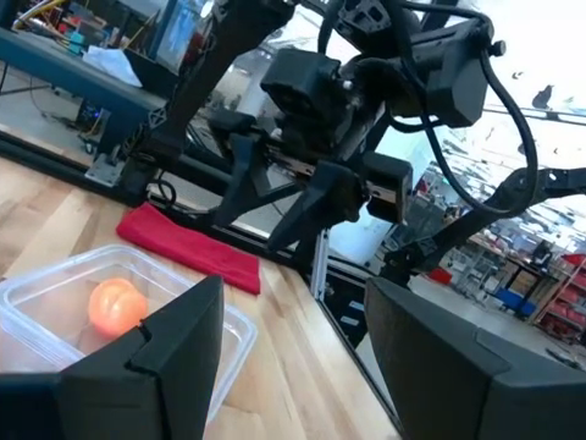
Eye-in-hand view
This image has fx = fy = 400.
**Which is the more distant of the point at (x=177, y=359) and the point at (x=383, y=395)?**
the point at (x=383, y=395)

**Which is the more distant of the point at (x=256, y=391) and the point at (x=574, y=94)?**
the point at (x=574, y=94)

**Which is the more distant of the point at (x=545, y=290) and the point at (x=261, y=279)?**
the point at (x=545, y=290)

